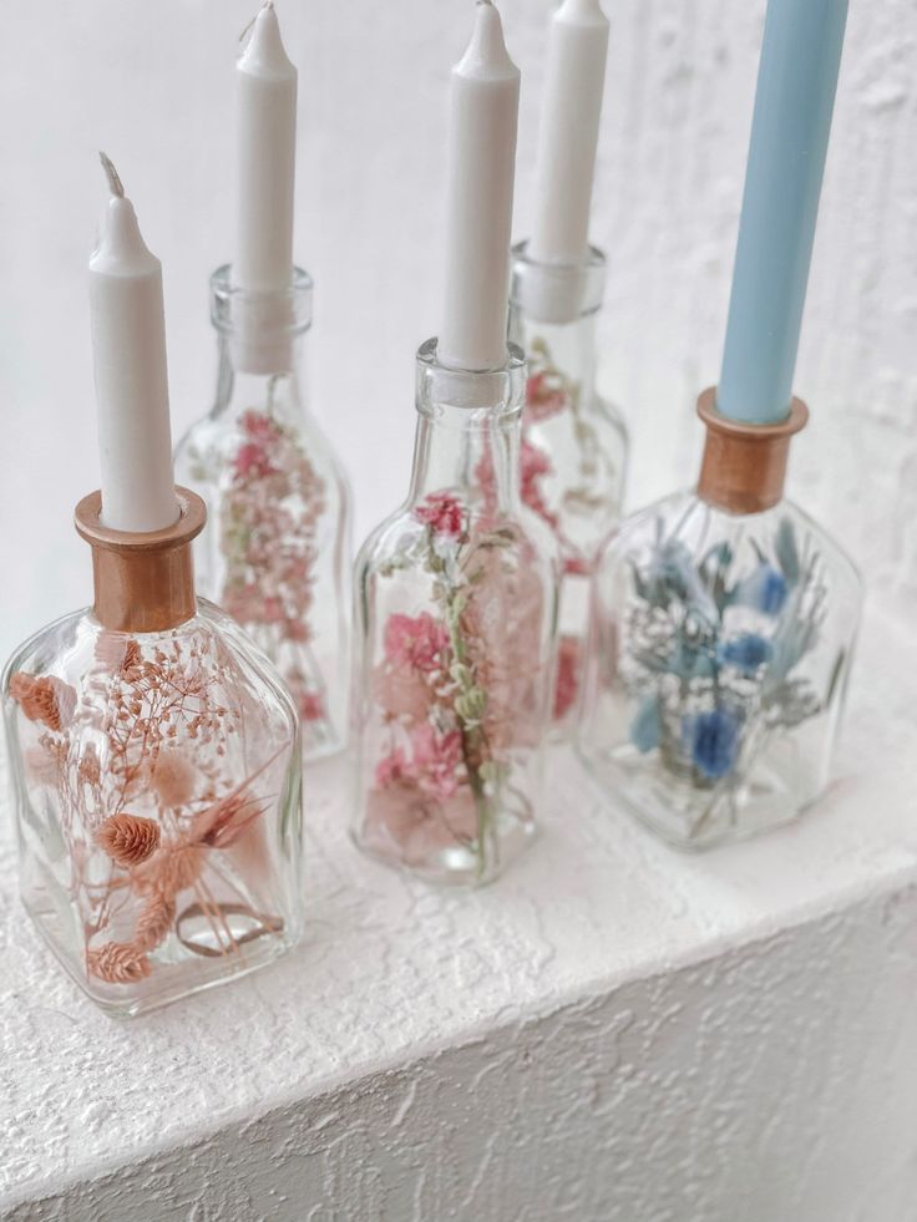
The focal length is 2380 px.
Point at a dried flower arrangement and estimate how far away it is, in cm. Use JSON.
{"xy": [459, 690], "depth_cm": 62.5}
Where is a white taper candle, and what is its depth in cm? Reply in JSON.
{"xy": [131, 371], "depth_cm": 54.3}
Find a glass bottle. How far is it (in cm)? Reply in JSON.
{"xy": [454, 643], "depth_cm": 62.0}
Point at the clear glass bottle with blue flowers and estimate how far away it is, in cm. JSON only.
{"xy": [722, 647], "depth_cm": 66.1}
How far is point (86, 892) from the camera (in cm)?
59.8
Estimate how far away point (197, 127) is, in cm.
85.6
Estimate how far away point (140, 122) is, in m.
0.846
